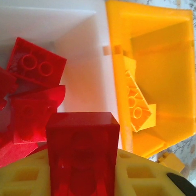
what's the side-to-side gap from the fingers to the loose red bricks at [34, 66]
Use millimetres. Roughly is fine. Count right as positive.
Answer: -41
what's the side-to-side gap from the fingers to the white bin at [29, 21]
Use millimetres. Roughly is fine. Use signs: + is right.
Answer: -34
State the up/down offset of the white bin at [29, 21] from the gripper's pointing line in the end effector's frame. Use millimetres. Roughly is fine. Count down as positive.
Answer: -72
How far does the hand need to go straight ahead to be even with the white bin at [29, 21]? Use millimetres. Roughly is fine.
Answer: 43
The loose red bricks at [34, 66] - up or down from the gripper's centerline in the wrist image?
Answer: up
